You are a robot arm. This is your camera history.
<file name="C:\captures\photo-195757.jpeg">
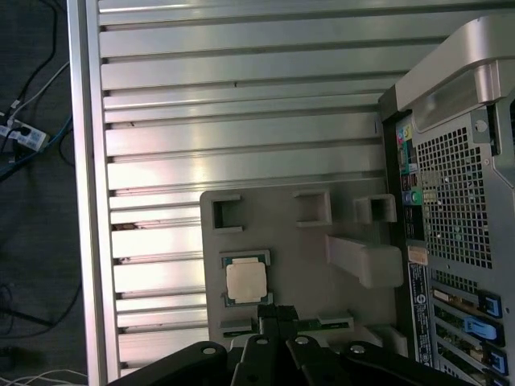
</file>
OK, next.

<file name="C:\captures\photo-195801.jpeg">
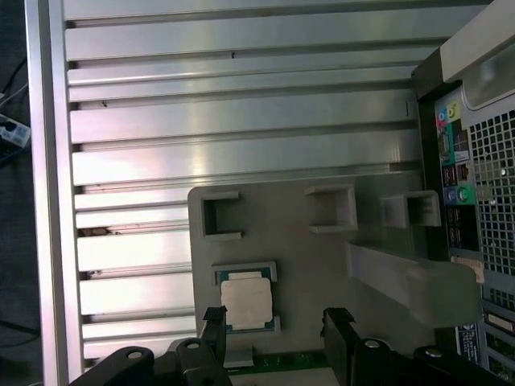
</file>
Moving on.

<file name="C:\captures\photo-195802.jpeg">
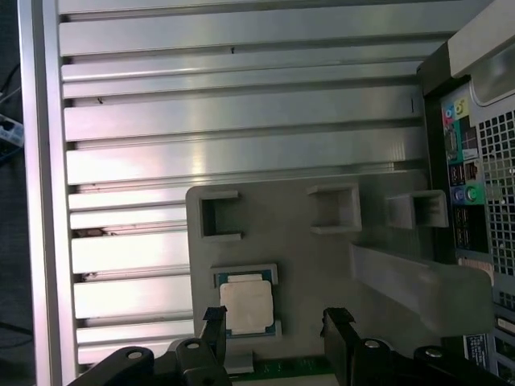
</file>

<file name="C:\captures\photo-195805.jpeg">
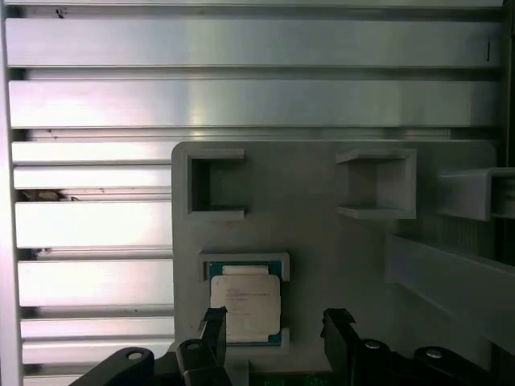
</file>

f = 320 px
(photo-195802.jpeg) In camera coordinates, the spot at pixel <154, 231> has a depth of 28.6 cm.
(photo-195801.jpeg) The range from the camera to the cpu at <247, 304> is 27.2 cm.
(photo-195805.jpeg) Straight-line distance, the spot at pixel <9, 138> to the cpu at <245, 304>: 18.8 cm.
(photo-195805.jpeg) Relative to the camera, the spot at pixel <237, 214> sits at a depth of 17.0 cm.
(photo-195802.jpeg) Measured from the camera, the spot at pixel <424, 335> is 28.0 cm away.
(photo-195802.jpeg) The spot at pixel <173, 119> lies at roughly 28.9 cm from the camera.
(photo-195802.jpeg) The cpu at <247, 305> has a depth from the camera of 26.3 cm.
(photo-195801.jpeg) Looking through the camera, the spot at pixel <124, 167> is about 29.6 cm away.
